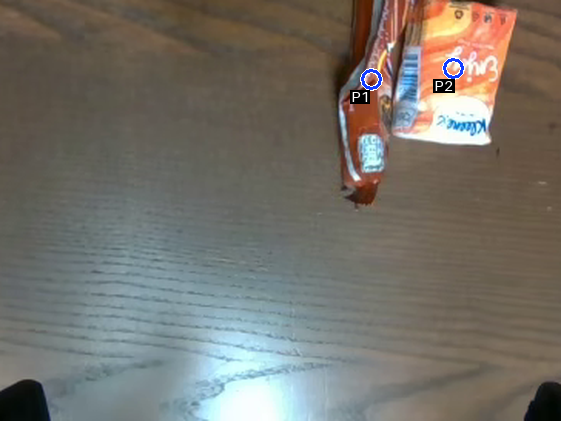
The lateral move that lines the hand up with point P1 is 4.4 cm to the right.
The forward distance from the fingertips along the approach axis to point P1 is 19.2 cm.
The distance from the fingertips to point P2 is 22.1 cm.
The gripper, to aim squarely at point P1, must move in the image up.
